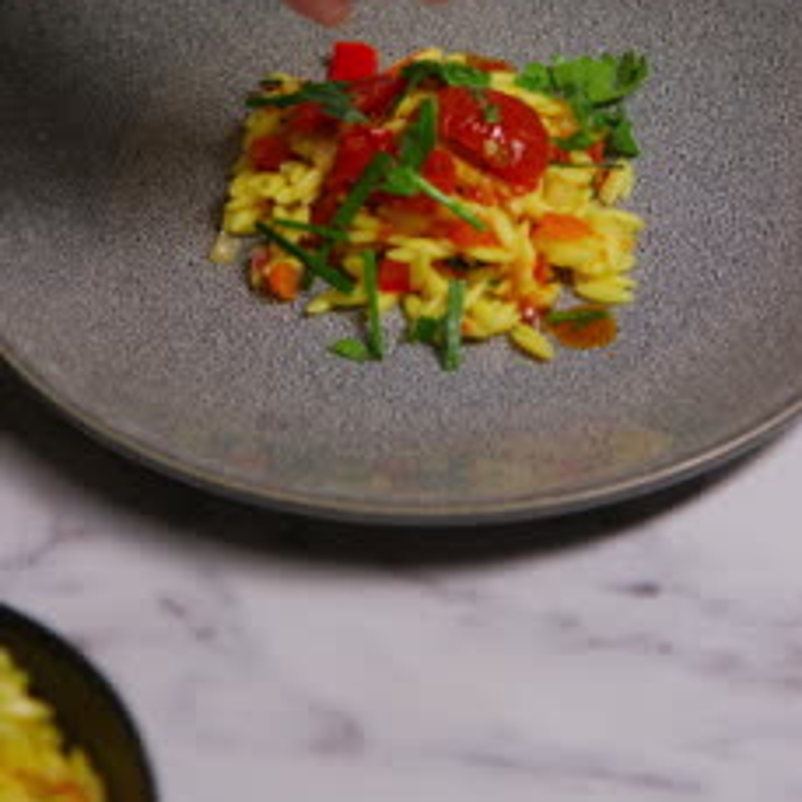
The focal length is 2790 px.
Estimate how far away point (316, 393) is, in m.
0.68
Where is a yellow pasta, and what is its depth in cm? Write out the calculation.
Location: (443, 197)
Edge pixels: (229, 190), (639, 218)
Size in the image = sqrt((639 - 229)^2 + (218 - 190)^2) = 411 px
True size: about 10.7 cm
Distance = focal length * true size / size in the image = 2790 * 10.7 / 411 = 72.6 cm
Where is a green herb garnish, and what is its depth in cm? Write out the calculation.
Location: (593, 96)
Edge pixels: (534, 64), (635, 138)
Size in the image = sqrt((635 - 534)^2 + (138 - 64)^2) = 125 px
True size: about 3.4 cm
Distance = focal length * true size / size in the image = 2790 * 3.4 / 125 = 75.9 cm
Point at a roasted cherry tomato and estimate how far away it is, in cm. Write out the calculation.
Location: (495, 134)
Edge pixels: (443, 92), (544, 169)
Size in the image = sqrt((544 - 443)^2 + (169 - 92)^2) = 127 px
True size: about 3.3 cm
Distance = focal length * true size / size in the image = 2790 * 3.3 / 127 = 72.5 cm
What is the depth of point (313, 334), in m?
0.70
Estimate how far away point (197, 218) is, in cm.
73.1
